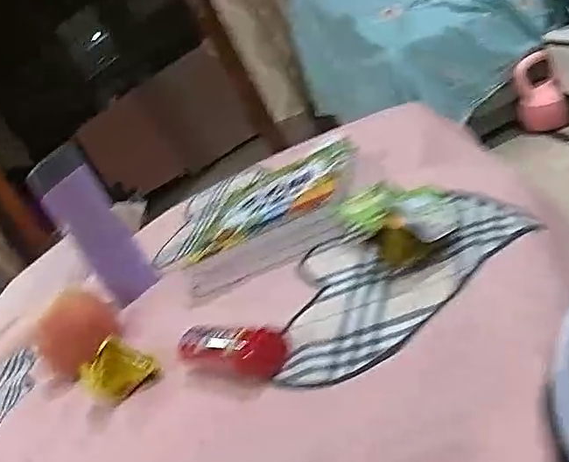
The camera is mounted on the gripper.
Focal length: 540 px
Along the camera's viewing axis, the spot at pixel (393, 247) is 31.9 cm out.
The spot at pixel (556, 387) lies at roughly 16.0 cm from the camera.
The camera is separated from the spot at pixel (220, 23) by 221.8 cm.
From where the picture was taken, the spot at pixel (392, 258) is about 32.1 cm away.
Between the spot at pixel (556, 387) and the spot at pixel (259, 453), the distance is 15.8 cm.
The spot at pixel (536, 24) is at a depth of 138.9 cm.
